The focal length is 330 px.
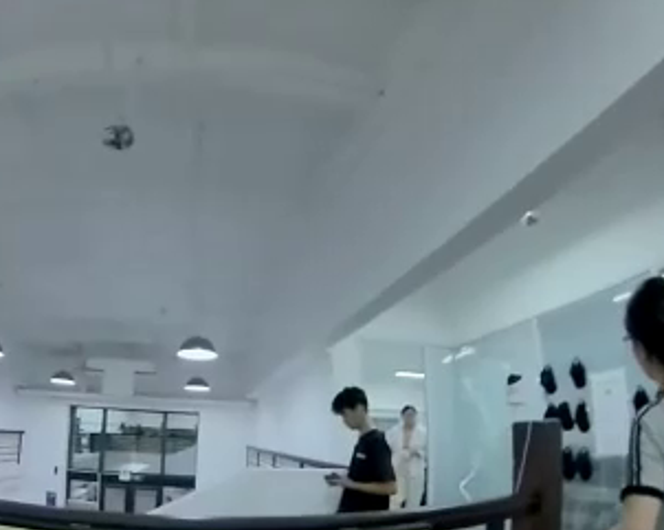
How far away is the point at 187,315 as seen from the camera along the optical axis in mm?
4857

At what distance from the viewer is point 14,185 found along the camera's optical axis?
2373 millimetres

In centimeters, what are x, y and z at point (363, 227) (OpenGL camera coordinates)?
(23.4, 27.4, -258.0)

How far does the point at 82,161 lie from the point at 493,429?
4.762 m

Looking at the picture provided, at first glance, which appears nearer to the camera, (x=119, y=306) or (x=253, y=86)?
(x=253, y=86)

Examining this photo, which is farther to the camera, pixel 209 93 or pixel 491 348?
pixel 491 348

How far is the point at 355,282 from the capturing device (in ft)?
8.565

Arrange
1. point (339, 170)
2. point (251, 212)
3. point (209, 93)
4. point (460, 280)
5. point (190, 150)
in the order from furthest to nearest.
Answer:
1. point (460, 280)
2. point (251, 212)
3. point (339, 170)
4. point (190, 150)
5. point (209, 93)

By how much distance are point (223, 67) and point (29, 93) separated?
1.434 meters

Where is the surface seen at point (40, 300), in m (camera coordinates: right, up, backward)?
(-4.206, -0.236, -3.723)

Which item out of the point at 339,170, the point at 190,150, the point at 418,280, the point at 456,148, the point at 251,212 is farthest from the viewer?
the point at 251,212

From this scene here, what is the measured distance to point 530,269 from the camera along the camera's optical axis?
3.315 meters

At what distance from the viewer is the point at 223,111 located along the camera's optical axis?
2499 millimetres

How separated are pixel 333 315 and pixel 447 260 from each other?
4.161 ft

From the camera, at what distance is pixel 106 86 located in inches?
80.70

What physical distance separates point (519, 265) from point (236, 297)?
3.593m

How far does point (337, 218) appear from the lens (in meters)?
3.035

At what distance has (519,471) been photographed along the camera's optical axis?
3.532 ft

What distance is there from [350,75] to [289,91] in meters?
0.440

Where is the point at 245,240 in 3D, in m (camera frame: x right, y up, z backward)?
(-0.980, 0.306, -3.855)

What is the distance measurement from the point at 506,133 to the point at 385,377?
10.011 feet

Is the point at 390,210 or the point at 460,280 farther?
the point at 460,280

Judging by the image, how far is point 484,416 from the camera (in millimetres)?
3412
